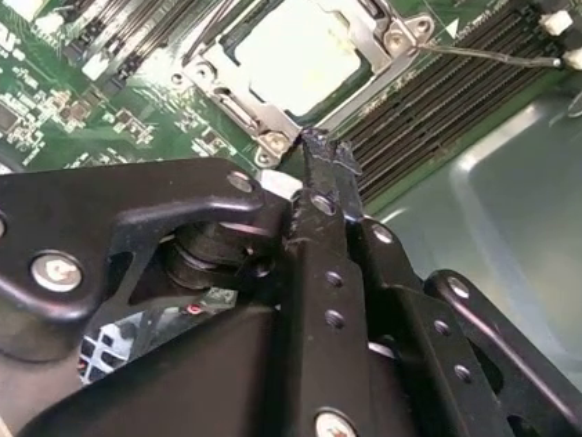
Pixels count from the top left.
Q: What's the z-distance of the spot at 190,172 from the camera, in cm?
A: 10.6 centimeters.
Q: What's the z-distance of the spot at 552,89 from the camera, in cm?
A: 24.7 centimeters.
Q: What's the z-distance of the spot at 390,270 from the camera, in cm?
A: 11.3 centimeters.
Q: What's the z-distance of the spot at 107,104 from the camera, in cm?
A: 24.8 centimeters.
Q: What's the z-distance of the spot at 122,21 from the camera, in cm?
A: 22.4 centimeters.
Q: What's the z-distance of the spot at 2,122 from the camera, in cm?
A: 25.2 centimeters.
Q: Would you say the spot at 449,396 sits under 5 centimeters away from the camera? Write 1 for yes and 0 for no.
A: 0
